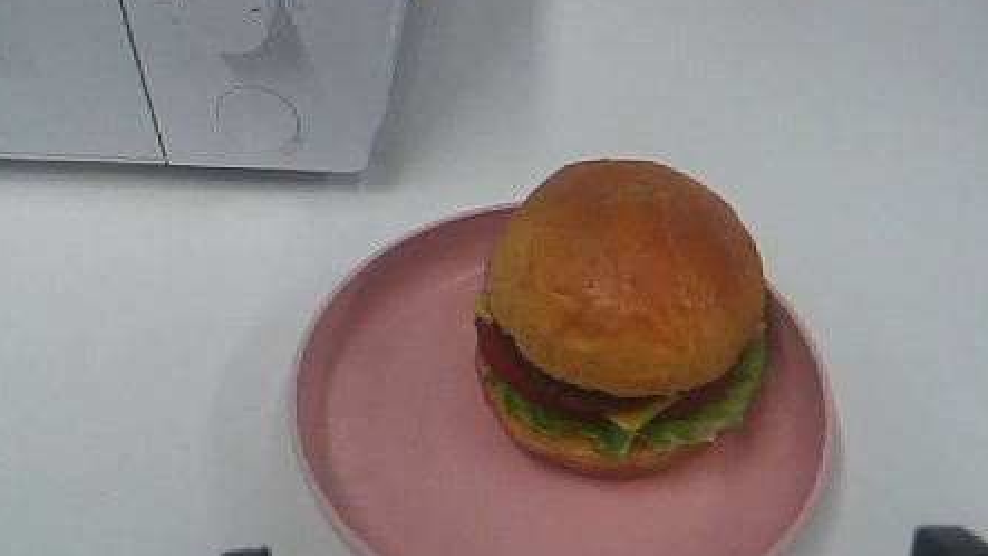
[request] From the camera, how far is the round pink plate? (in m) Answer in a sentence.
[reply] The round pink plate lies at roughly 0.402 m from the camera.
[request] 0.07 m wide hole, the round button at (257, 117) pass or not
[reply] Yes.
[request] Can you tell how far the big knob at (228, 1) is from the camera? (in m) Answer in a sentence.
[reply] From the viewpoint of this photo, the big knob at (228, 1) is 0.439 m away.
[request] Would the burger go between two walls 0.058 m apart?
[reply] No.
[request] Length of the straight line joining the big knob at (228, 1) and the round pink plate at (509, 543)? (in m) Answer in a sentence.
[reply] The vector from the big knob at (228, 1) to the round pink plate at (509, 543) has a length of 0.237 m.
